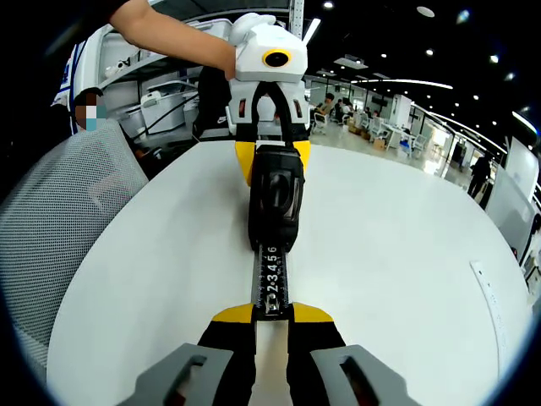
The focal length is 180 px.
Q: Camera distance of the blade near [270, 279]? Roughly is fine. Don't use digits.
A: thirteen centimetres
Q: I need to know which is nearer the camera, the surface at [419, 149] or the surface at [320, 315].
A: the surface at [320, 315]
Q: Work out whether the surface at [205, 185] or the surface at [387, 83] is the more distant one.
A: the surface at [387, 83]
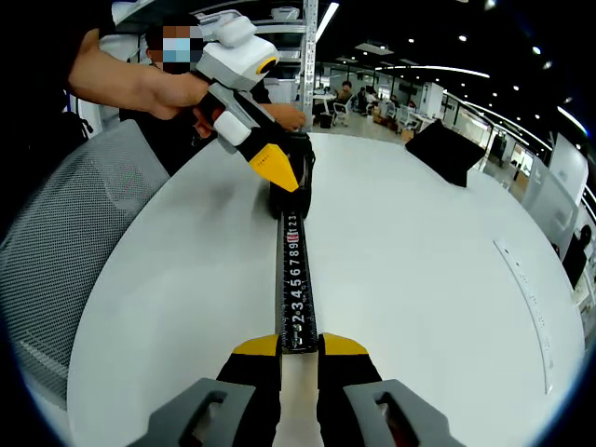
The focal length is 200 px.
Q: Camera distance of the blade near [296, 290]? Roughly is fine. Don't use digits.
A: fourteen centimetres
Q: I need to know which is nearer the camera, the case near [300, 201] or the surface at [270, 171].
A: the surface at [270, 171]
Q: Work out whether the surface at [194, 236] or the surface at [303, 270] is the more distant one.
A: the surface at [194, 236]
